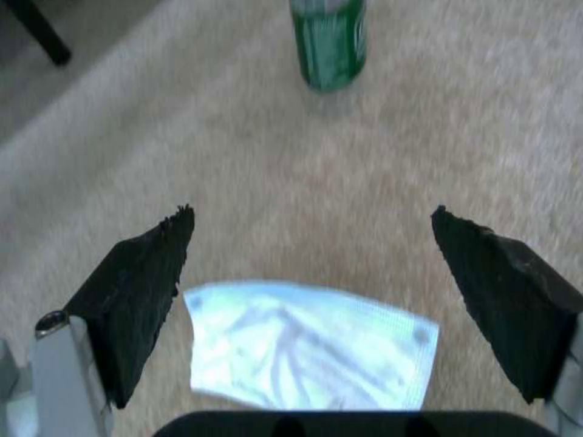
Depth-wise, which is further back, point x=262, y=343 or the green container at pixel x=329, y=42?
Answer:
The more distant is the green container at pixel x=329, y=42.
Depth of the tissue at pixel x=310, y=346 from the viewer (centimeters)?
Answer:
Close to 19.7cm.
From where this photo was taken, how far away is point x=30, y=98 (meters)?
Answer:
Point x=30, y=98 sits about 0.396m away.
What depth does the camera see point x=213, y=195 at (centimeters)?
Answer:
Depth: 28.1cm.
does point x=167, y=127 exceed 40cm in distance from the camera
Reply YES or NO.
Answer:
NO
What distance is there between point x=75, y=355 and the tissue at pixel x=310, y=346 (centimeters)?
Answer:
Around 15.2cm, point to point.
